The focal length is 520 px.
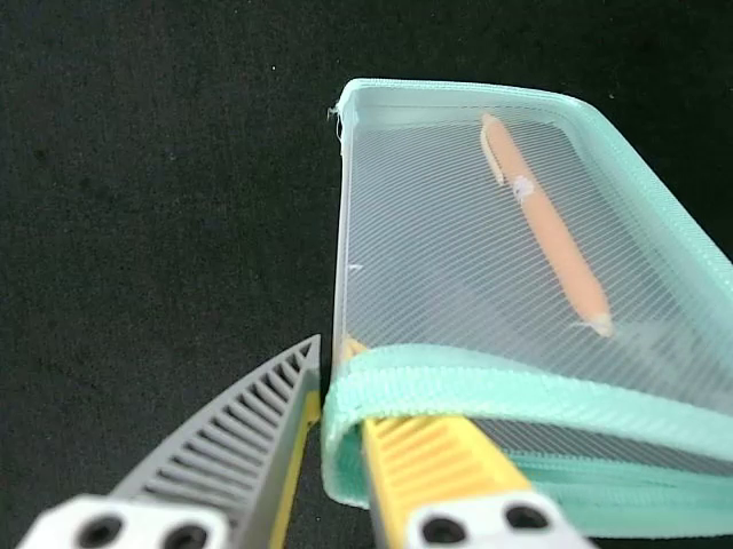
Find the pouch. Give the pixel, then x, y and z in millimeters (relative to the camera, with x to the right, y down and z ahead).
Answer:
(458, 264), at (38, -1, 189)

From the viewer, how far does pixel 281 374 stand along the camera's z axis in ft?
0.387

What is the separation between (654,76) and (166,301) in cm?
27.4

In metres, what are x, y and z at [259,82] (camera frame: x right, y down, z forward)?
(-0.049, -0.095, 0.269)

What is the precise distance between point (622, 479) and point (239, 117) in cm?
22.9

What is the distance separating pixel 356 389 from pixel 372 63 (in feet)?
0.668

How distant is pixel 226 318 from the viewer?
0.279 metres

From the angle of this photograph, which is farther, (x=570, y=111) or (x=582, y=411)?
(x=570, y=111)

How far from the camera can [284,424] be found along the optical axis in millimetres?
99

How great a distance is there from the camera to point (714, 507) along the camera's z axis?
0.437ft

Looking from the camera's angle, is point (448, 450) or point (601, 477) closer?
point (448, 450)

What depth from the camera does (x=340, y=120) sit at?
262mm

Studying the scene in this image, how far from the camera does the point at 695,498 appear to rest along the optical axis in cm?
13.4

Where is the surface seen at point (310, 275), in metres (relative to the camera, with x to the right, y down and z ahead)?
(-0.023, 0.004, 0.275)

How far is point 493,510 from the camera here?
74mm

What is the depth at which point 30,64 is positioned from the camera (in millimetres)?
274

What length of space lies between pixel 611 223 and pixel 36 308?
0.287m

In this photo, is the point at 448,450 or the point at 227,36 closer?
the point at 448,450
